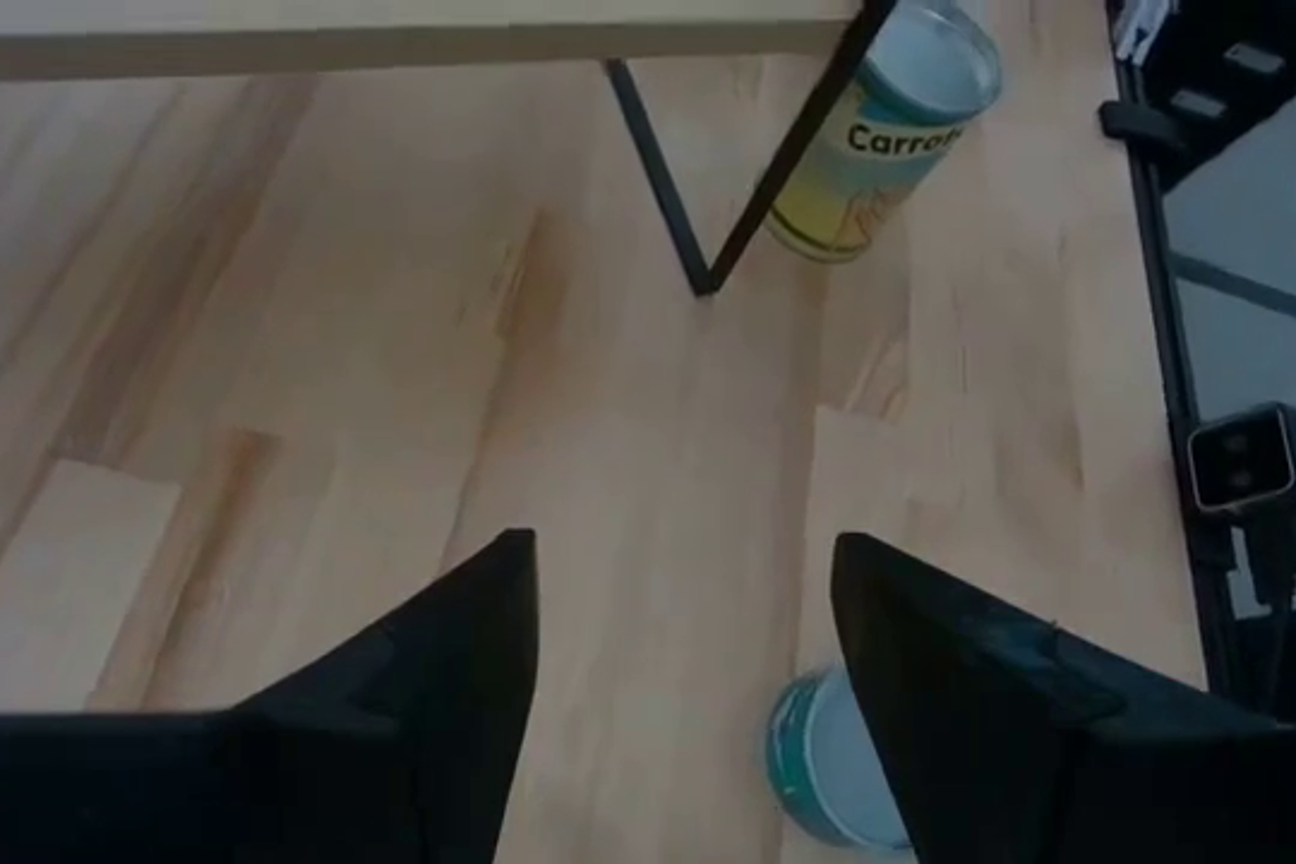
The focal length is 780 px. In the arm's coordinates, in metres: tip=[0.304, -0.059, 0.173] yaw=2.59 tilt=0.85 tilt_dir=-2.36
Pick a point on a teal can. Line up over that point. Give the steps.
Teal can: pixel (829, 764)
Where the gripper would land: (526, 729)
Error right in the picture ≈ 0.097 m
Error up in the picture ≈ -0.012 m
Picture right, in the arm's axes = (cos(yaw), sin(yaw)) = (cos(2.59), sin(2.59)) = (-0.852, 0.524)
Picture up, in the arm's axes = (-sin(yaw), cos(yaw)) = (-0.524, -0.852)
Move = error right × picture right + error up × picture up = 0.097 × (-0.852, 0.524) + (-0.012) × (-0.524, -0.852) = (-0.076, 0.061) m
Goal = tip + move = (0.304, -0.059) + (-0.076, 0.061) = (0.228, 0.002) m
Length of the move = √((-0.076)² + 0.061²) = 0.097 m
Lined up before the move (within 0.02 m)? 0.097 ≥ 0.02, so no
